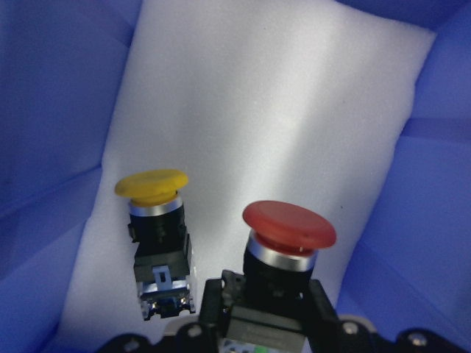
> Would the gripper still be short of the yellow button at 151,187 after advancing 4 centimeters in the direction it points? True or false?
False
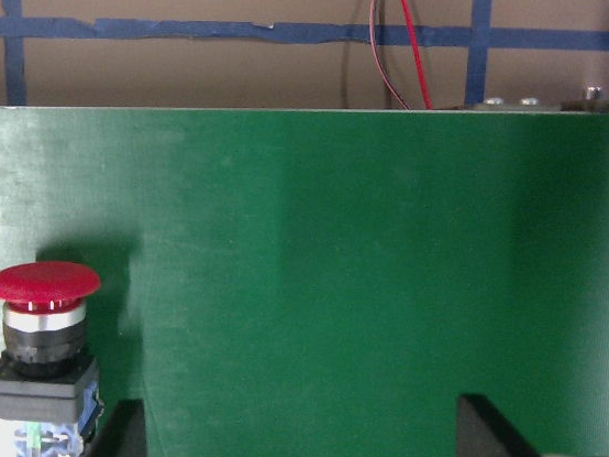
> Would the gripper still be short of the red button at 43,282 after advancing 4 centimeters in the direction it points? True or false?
False
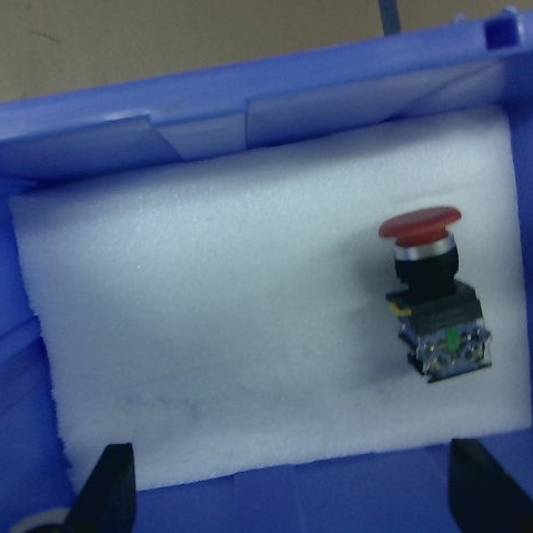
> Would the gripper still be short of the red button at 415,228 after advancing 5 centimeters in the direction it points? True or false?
True
